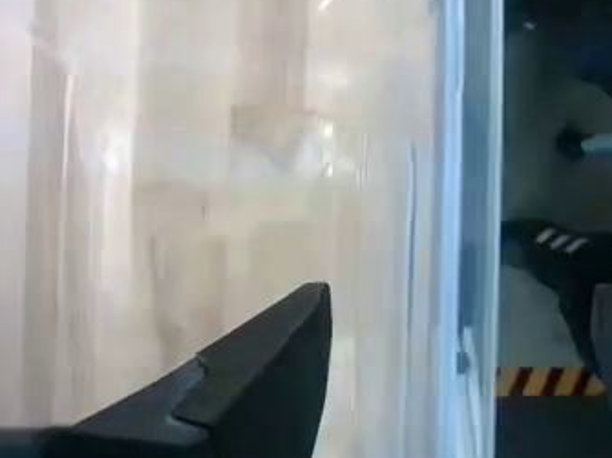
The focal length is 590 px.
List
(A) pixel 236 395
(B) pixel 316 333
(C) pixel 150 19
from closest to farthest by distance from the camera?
(A) pixel 236 395
(B) pixel 316 333
(C) pixel 150 19

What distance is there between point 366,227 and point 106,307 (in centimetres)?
12.3

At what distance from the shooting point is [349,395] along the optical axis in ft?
0.93

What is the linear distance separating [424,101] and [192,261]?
132 millimetres

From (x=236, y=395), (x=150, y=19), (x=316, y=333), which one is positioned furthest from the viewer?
(x=150, y=19)

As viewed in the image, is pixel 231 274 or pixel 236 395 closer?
pixel 236 395

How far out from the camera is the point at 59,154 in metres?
0.28

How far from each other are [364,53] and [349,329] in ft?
0.43

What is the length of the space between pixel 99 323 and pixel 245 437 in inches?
9.32

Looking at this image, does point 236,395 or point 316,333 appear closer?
point 236,395

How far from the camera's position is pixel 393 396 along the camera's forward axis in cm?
28.3

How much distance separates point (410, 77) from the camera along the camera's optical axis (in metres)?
0.28

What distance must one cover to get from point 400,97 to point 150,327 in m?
0.16

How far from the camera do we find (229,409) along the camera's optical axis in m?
0.07

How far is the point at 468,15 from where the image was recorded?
10.53 inches

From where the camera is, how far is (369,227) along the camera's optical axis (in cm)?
28.3

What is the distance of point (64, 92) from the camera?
282 mm

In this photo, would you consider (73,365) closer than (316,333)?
No

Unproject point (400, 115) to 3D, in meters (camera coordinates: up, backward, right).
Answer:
(0.054, -0.279, 0.046)

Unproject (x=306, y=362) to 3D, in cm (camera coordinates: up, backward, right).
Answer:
(-1.9, -8.9, 0.0)

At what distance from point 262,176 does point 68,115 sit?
8.8 centimetres

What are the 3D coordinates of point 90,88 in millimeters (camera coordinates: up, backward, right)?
(63, -281, -94)

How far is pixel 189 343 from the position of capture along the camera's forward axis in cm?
28.8
